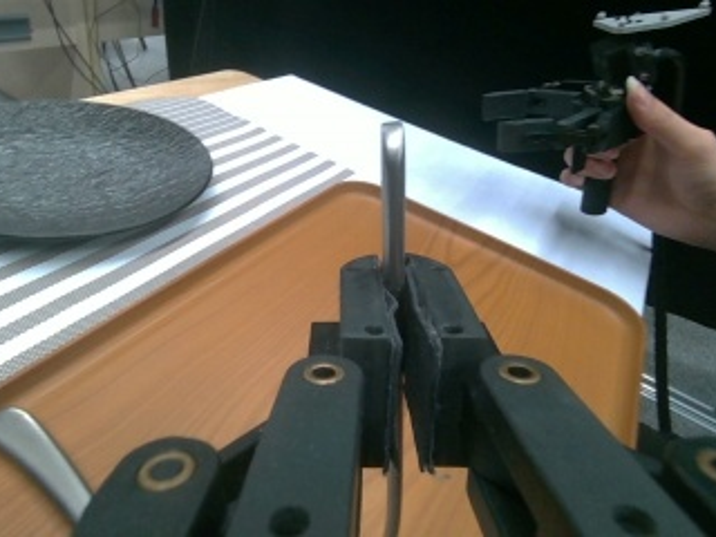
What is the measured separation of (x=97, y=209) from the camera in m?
0.327

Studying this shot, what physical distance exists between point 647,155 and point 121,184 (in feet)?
1.422

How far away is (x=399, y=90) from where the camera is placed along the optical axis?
1.329 metres

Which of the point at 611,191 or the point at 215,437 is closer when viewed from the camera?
the point at 215,437

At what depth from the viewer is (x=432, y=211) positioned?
42.4cm

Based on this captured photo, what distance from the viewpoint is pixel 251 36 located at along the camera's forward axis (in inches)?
58.45

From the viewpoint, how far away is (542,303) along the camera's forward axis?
36.8 cm

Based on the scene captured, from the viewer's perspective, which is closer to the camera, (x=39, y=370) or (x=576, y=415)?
(x=576, y=415)

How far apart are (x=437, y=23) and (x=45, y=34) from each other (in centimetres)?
110.1

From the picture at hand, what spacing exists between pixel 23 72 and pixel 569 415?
82.39 inches

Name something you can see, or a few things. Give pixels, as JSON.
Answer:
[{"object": "slim steel-handled utensil", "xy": [394, 191]}]

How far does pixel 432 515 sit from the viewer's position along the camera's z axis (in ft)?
0.718

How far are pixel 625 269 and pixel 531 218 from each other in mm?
96

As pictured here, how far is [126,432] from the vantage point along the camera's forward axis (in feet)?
0.709

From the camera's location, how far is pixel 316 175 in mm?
463

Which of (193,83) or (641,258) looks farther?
(193,83)

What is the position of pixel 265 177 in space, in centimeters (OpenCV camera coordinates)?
(-8.4, -8.2, 43.5)

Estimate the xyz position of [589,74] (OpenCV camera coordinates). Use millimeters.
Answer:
(502, -421, 1064)
